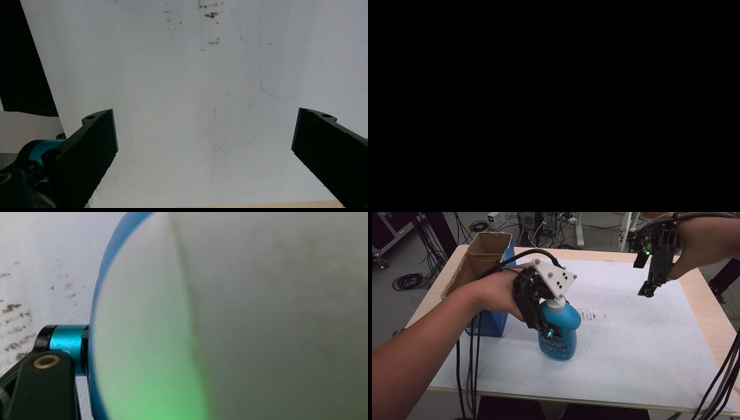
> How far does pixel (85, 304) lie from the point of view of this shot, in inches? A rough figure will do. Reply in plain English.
Looking through the camera, pixel (85, 304) is about 10 in away.
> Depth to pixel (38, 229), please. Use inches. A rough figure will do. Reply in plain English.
In this image, the depth of pixel (38, 229) is roughly 10 in.
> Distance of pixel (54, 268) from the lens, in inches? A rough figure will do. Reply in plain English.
The image puts pixel (54, 268) at a depth of 10 in.
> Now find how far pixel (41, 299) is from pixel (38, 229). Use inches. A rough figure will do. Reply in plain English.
A string stretched from pixel (38, 229) to pixel (41, 299) would measure 3 in.
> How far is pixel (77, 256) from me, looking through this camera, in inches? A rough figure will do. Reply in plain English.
In this image, the depth of pixel (77, 256) is roughly 10 in.
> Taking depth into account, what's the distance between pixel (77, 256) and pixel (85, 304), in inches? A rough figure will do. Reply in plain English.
Pixel (77, 256) and pixel (85, 304) are 2 in apart.
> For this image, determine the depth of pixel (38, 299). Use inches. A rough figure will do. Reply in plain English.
Looking through the camera, pixel (38, 299) is about 10 in away.
